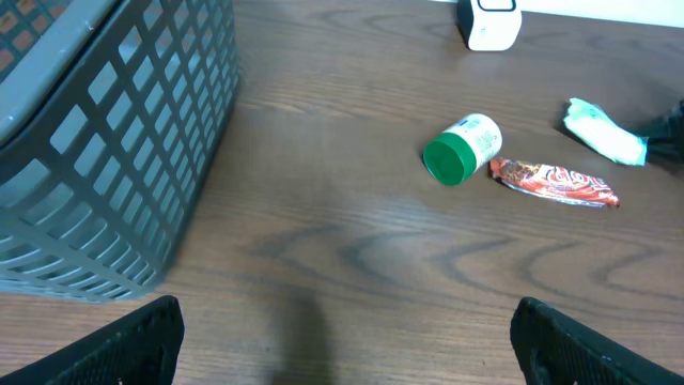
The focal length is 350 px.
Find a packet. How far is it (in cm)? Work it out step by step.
Position in the image: (545, 181)
Edges: (490, 167), (617, 198)
Size in the image = √((617 - 490)² + (198 - 167)²) = 131 px
Actual size ≈ 17.3 cm
Distance from the camera = focal length · actual size / size in the image = 350 · 17.3 / 131 = 46.2 cm
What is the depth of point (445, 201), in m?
0.456
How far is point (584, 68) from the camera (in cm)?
62.8
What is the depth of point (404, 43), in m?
0.622
